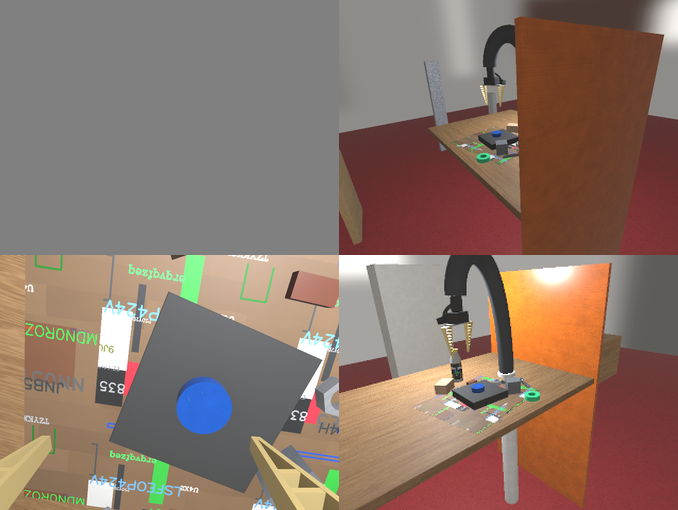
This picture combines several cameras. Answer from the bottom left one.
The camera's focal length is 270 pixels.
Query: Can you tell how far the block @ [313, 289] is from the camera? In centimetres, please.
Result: 27.4 centimetres
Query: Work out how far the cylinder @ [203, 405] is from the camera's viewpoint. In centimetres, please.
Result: 27.0 centimetres
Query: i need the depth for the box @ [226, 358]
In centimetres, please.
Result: 27.8 centimetres
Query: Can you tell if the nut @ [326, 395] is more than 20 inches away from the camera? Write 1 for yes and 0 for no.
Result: 0
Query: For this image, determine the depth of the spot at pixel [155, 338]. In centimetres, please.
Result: 27.4 centimetres
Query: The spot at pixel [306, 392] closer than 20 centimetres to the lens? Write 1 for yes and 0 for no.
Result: 0
